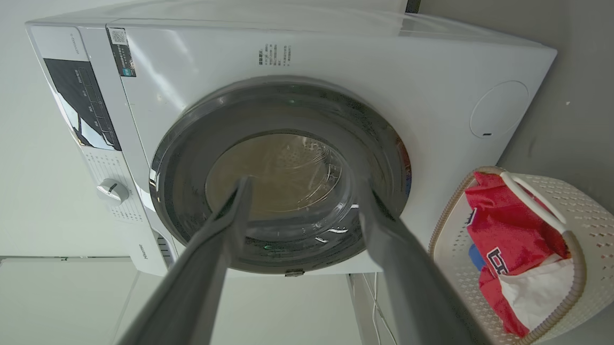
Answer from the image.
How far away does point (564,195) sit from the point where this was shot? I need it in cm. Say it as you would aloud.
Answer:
thirty-eight centimetres
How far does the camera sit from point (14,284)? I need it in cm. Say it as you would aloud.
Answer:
one hundred thirty-four centimetres
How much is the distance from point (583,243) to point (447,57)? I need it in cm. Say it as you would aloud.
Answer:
thirty-one centimetres
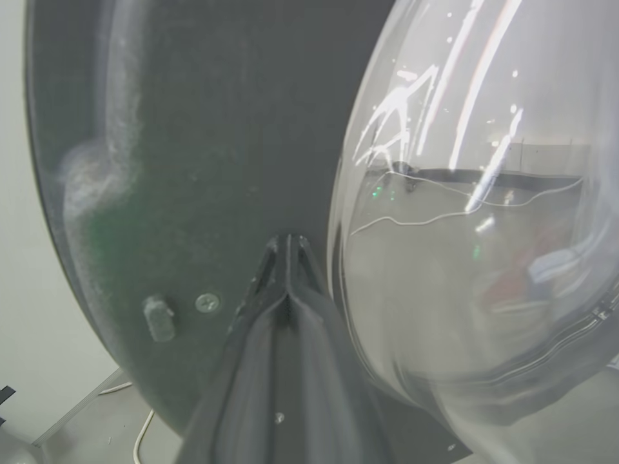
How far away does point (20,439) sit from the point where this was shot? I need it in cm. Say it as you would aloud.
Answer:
sixty-seven centimetres
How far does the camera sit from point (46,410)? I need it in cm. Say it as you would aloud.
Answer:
sixty-eight centimetres
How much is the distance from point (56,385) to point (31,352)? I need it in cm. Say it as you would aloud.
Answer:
twelve centimetres
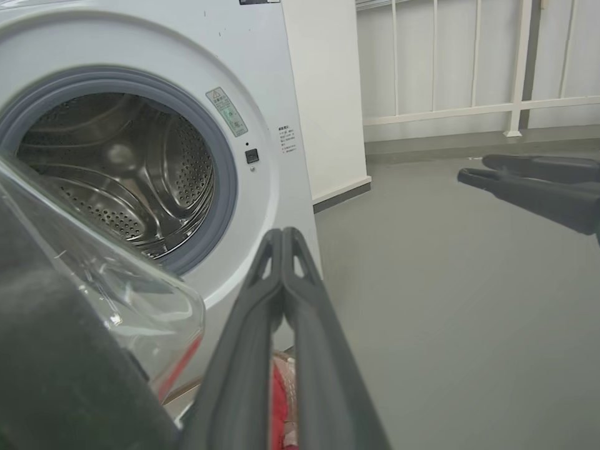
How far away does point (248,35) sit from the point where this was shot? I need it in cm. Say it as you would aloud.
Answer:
forty-four centimetres
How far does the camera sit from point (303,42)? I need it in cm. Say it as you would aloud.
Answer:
one hundred nine centimetres
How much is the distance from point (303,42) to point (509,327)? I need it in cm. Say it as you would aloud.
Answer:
one hundred nine centimetres
